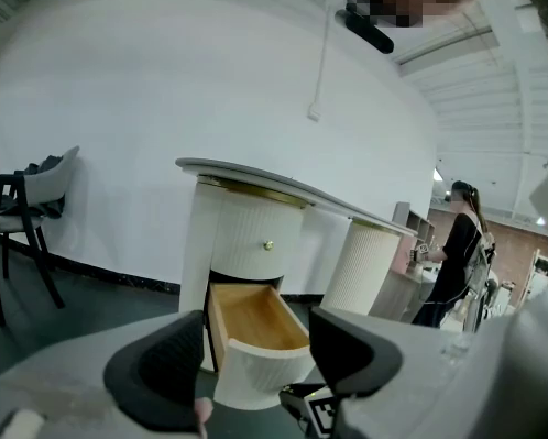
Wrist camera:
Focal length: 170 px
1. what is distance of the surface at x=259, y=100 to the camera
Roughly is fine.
0.83 m
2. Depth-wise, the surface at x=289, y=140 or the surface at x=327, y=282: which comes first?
the surface at x=289, y=140
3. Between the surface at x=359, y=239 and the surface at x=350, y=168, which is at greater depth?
the surface at x=350, y=168
